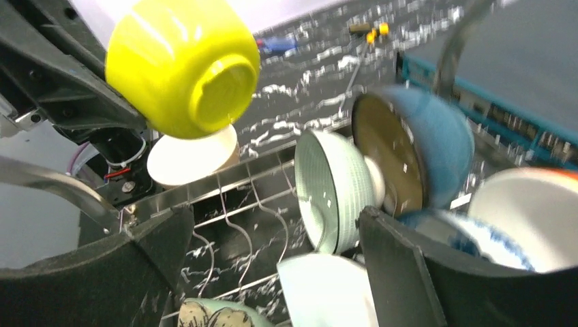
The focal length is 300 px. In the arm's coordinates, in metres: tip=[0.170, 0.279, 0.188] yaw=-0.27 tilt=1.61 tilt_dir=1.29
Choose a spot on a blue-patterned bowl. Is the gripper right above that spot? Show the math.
Blue-patterned bowl: pixel (450, 228)
Spot straight below the gripper: (295, 253)
Offset right in the image ≈ 0.096 m
Offset up in the image ≈ 0.003 m
Image right, in the arm's axes = (cos(yaw), sin(yaw)) = (cos(-0.27), sin(-0.27)) = (0.964, -0.267)
Image up, in the arm's axes = (-sin(yaw), cos(yaw)) = (0.267, 0.964)
Move = offset right × image right + offset up × image up = 0.096 × (0.964, -0.267) + 0.003 × (0.267, 0.964) = (0.093, -0.023) m
Target = tip + move = (0.170, 0.279) + (0.093, -0.023) = (0.263, 0.256) m
Length of the move = √(0.093² + (-0.023)²) = 0.096 m
Lined up (within 0.02 m)? 0.096 ≥ 0.02, so no
